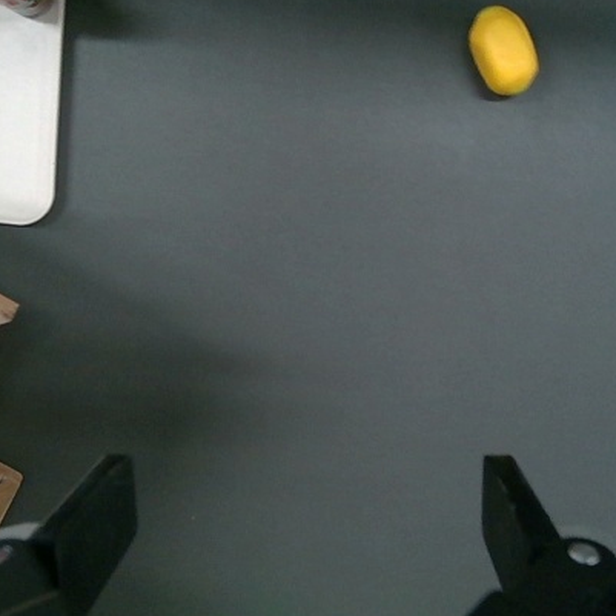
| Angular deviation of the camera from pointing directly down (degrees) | 12° |
